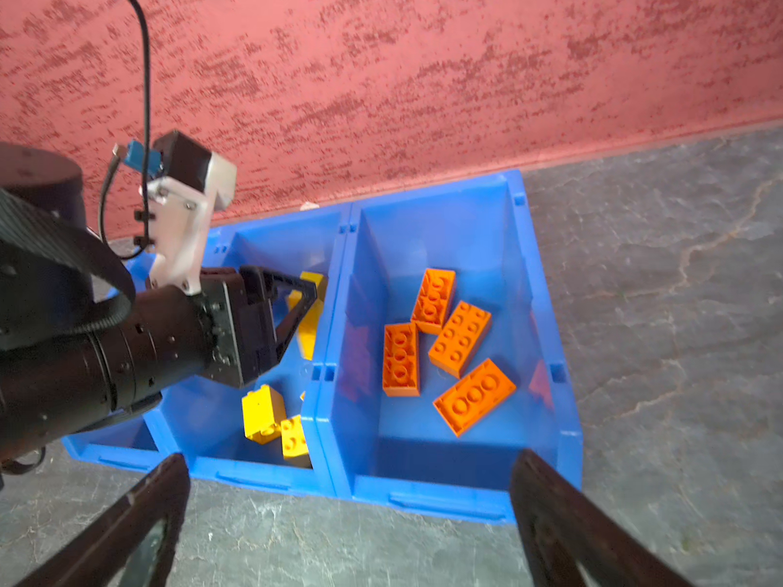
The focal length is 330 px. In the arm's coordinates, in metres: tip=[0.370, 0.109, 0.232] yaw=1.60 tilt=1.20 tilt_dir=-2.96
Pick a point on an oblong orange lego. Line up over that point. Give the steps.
Oblong orange lego: at (456, 345)
Going straight down, the gripper lands at: (446, 542)
Gap right in the picture ≈ 0.041 m
Gap up in the picture ≈ 0.137 m
Picture right, in the arm's axes = (cos(yaw), sin(yaw)) = (cos(1.60), sin(1.60)) = (-0.029, 1.000)
Picture up, in the arm's axes = (-sin(yaw), cos(yaw)) = (-1.000, -0.029)
Move = gap right × picture right + gap up × picture up = 0.041 × (-0.029, 1.000) + 0.137 × (-1.000, -0.029) = (-0.138, 0.037) m
Goal = tip + move = (0.370, 0.109) + (-0.138, 0.037) = (0.232, 0.146) m
Length of the move = √((-0.138)² + 0.037²) = 0.143 m
Lined up already (within 0.02 m)? 0.143 ≥ 0.02, so no
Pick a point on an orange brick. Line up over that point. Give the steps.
Orange brick: at (486, 386)
Going straight down, the gripper lands at: (446, 542)
Gap right in the picture ≈ 0.057 m
Gap up in the picture ≈ 0.101 m
Picture right, in the arm's axes = (cos(yaw), sin(yaw)) = (cos(1.60), sin(1.60)) = (-0.029, 1.000)
Picture up, in the arm's axes = (-sin(yaw), cos(yaw)) = (-1.000, -0.029)
Move = gap right × picture right + gap up × picture up = 0.057 × (-0.029, 1.000) + 0.101 × (-1.000, -0.029) = (-0.103, 0.054) m
Goal = tip + move = (0.370, 0.109) + (-0.103, 0.054) = (0.267, 0.163) m
Length of the move = √((-0.103)² + 0.054²) = 0.116 m
Lined up already (within 0.02 m)? 0.116 ≥ 0.02, so no
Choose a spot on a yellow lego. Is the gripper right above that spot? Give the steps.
Yellow lego: at (264, 408)
Going straight down, the gripper lands at: (446, 542)
Gap right in the picture ≈ -0.152 m
Gap up in the picture ≈ 0.103 m
Picture right, in the arm's axes = (cos(yaw), sin(yaw)) = (cos(1.60), sin(1.60)) = (-0.029, 1.000)
Picture up, in the arm's axes = (-sin(yaw), cos(yaw)) = (-1.000, -0.029)
Move = gap right × picture right + gap up × picture up = -0.152 × (-0.029, 1.000) + 0.103 × (-1.000, -0.029) = (-0.099, -0.155) m
Goal = tip + move = (0.370, 0.109) + (-0.099, -0.155) = (0.271, -0.046) m
Length of the move = √((-0.099)² + (-0.155)²) = 0.184 m
Lined up (within 0.02 m)? 0.184 ≥ 0.02, so no
